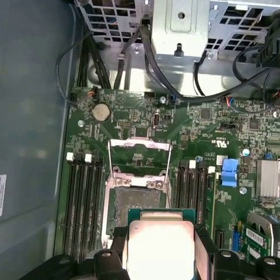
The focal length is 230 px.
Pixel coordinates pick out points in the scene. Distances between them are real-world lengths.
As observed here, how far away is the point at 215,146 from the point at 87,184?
154 millimetres

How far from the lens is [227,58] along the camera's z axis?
0.293 m

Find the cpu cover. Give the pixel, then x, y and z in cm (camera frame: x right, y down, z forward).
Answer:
[138,142], at (-0.1, 0.2, 22.1)

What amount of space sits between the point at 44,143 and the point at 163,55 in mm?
138

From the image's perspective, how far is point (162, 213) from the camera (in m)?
0.154

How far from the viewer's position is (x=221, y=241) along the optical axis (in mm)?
251

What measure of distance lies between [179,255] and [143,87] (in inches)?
8.05

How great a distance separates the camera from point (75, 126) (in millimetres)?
277

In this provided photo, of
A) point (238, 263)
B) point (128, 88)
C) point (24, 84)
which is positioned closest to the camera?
point (238, 263)

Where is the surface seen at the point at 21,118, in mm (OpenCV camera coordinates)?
(-90, -17, 179)

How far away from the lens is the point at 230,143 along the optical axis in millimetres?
268

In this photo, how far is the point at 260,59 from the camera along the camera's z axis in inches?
8.78

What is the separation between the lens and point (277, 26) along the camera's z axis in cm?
21.0

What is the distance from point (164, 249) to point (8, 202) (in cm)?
12.0

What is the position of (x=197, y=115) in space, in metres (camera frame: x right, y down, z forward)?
(0.068, -0.029, 0.273)

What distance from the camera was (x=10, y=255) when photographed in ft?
0.605

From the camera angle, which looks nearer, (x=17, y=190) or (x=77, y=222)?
(x=17, y=190)

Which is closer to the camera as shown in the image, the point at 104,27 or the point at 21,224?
the point at 21,224
